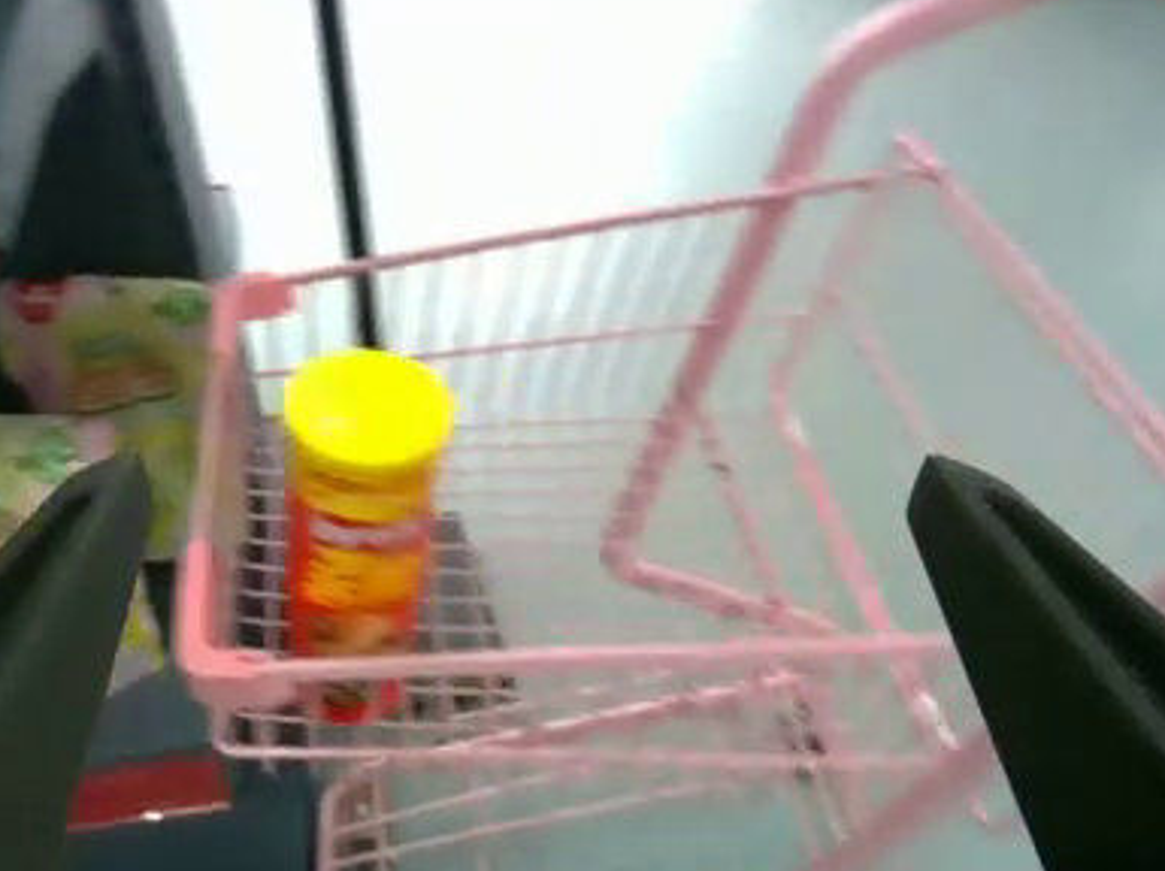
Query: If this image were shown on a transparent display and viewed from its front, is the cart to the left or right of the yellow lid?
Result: Right.
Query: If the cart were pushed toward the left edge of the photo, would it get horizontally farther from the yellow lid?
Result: No.
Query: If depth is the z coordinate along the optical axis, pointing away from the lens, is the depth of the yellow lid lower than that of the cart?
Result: Yes.
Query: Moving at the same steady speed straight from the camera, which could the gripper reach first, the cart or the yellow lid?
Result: The yellow lid.
